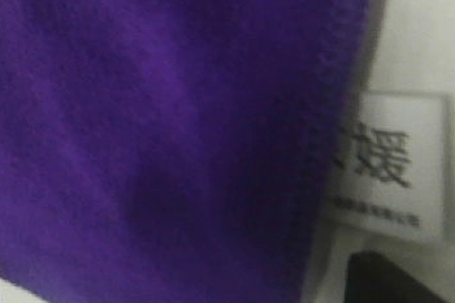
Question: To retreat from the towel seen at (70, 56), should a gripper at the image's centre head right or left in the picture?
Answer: right

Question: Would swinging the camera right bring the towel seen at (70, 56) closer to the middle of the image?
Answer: no

